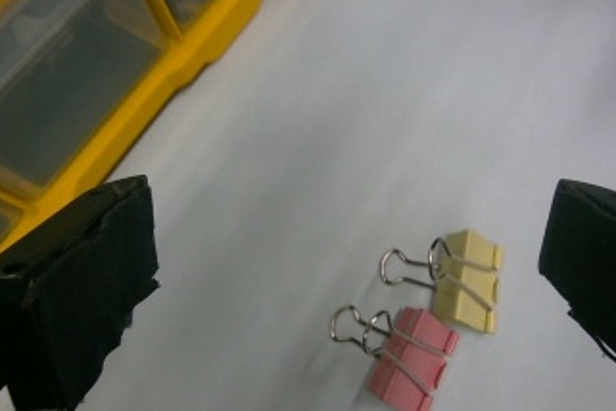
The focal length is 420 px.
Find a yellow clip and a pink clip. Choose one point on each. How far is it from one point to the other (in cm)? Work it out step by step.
Yellow clip: pixel (467, 283), depth ≈ 18.7 cm
Pink clip: pixel (411, 354), depth ≈ 18.0 cm
Gap across the image ≈ 3.9 cm
Depth gap = 18.7 − 18.0 = 0.7 cm
Total distance = √(gap across the image² + depth gap²) = √(3.9² + 0.7²) = 4.0 cm
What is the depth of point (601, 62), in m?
0.25
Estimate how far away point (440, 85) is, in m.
0.25
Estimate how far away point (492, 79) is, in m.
0.25
